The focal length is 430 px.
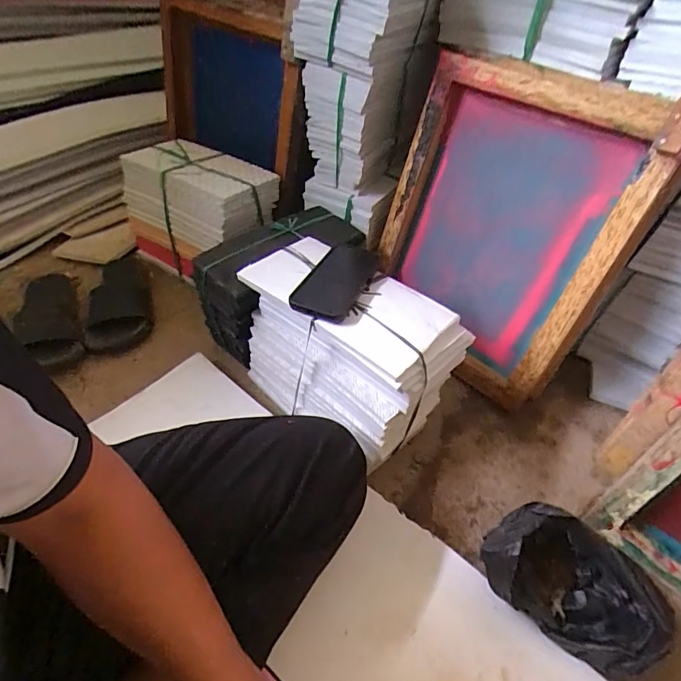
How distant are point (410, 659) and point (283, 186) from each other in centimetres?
77.9

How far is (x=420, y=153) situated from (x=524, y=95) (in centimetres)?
17.7

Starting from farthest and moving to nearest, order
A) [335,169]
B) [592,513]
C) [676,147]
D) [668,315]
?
[335,169], [668,315], [592,513], [676,147]

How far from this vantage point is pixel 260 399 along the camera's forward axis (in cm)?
75.8

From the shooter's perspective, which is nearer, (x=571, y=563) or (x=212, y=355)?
(x=571, y=563)

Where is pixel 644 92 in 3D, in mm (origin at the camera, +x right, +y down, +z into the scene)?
(384, -313, 546)

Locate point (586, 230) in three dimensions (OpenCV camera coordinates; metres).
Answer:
(0.342, -0.153, 0.602)

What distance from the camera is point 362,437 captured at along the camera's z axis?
2.010ft

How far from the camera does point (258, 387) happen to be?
758 millimetres

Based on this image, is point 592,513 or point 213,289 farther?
point 213,289

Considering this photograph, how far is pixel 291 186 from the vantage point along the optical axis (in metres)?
0.86

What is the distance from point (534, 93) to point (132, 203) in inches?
29.65

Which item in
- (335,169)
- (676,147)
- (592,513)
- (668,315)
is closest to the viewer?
(676,147)

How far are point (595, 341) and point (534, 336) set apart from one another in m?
0.19

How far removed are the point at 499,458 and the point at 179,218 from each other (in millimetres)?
724

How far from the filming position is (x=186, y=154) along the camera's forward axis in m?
0.84

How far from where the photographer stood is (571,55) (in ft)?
1.82

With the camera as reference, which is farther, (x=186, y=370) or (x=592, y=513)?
(x=186, y=370)

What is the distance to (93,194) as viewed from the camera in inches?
39.08

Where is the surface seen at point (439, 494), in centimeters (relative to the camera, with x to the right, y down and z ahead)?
(14.7, 22.8, 64.0)

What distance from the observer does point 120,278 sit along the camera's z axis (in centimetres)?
95.5

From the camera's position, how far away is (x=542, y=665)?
48.9cm

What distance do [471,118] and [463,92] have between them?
3.5 centimetres
